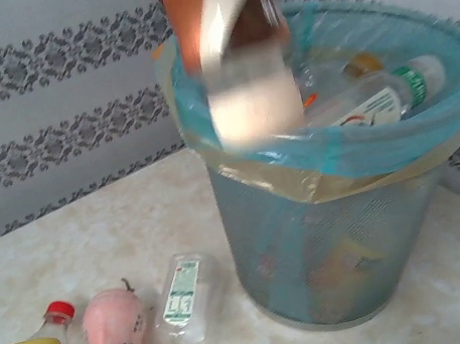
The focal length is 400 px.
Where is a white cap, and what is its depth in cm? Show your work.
Position in the image: (430, 65)
Edge pixels: (420, 56), (440, 90)
Apparent size = sqrt((440 - 420)^2 + (90 - 56)^2) = 39 px
Actual size ≈ 3.8 cm
Depth = focal length * actual size / apparent size = 400 * 3.8 / 39 = 39.0 cm
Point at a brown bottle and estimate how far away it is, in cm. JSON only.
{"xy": [260, 8], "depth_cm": 12.0}
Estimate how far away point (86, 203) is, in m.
0.655
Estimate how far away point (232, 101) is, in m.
0.130
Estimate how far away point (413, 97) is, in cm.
35.4
